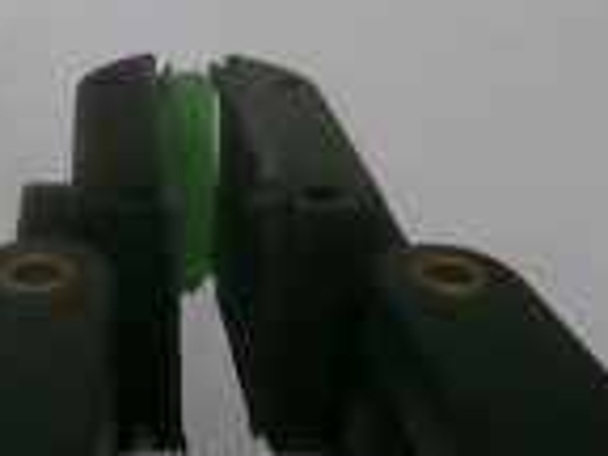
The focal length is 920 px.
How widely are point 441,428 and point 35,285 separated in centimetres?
3.4

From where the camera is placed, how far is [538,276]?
177 millimetres

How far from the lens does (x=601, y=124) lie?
0.191 metres

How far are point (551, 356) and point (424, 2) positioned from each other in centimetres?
12.7

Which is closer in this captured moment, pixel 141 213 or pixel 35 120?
pixel 141 213

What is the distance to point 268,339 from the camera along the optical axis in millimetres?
88

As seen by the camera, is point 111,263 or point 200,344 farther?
point 200,344

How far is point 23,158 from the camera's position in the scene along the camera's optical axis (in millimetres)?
158

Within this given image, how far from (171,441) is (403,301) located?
2.9 cm

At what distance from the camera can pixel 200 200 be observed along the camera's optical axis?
0.100 meters

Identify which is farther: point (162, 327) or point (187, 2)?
point (187, 2)

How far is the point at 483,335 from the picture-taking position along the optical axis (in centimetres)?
7.6

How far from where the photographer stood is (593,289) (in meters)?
0.180

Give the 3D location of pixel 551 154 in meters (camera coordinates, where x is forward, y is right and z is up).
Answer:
(0.186, 0.046, 0.014)

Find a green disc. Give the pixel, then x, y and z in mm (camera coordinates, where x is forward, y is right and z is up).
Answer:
(192,145), at (101, -13, 9)

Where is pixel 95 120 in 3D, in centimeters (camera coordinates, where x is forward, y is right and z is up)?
(9.6, -2.2, 1.2)

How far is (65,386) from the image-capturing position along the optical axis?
0.211 feet
